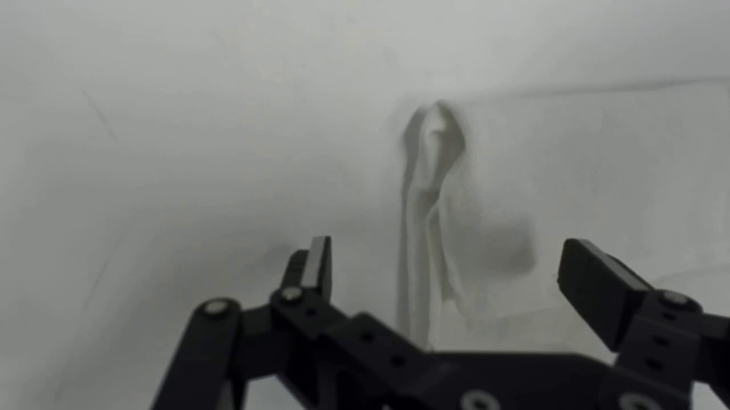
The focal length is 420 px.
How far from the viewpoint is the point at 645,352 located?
88 mm

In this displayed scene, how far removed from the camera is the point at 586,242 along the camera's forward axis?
0.497 feet

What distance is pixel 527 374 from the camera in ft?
0.296

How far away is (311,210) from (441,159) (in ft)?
0.196

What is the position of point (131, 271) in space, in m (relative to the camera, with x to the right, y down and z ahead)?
(-0.097, 0.027, 0.172)

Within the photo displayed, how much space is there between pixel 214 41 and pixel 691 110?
21.4 cm

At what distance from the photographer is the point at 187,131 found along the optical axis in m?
0.174

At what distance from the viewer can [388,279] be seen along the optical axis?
18.5cm

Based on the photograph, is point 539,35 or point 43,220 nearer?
point 43,220

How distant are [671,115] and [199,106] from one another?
8.20 inches

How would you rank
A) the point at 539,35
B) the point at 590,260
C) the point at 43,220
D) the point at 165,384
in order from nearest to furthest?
1. the point at 165,384
2. the point at 590,260
3. the point at 43,220
4. the point at 539,35

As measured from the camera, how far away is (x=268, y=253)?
0.179m

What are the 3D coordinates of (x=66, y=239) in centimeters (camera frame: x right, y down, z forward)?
(-12.1, 1.3, 16.8)

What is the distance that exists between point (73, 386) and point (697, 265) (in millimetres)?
277

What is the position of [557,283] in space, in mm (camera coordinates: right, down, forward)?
(76, 30, 166)

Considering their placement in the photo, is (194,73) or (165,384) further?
(194,73)

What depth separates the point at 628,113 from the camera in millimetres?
187

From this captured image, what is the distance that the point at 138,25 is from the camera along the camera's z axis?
0.171m

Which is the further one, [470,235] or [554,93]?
[554,93]

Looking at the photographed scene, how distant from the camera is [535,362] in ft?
0.308

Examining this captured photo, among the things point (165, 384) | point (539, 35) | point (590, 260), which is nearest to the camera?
point (165, 384)

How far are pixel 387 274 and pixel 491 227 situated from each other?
4.9 centimetres

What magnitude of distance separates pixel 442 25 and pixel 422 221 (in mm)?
88
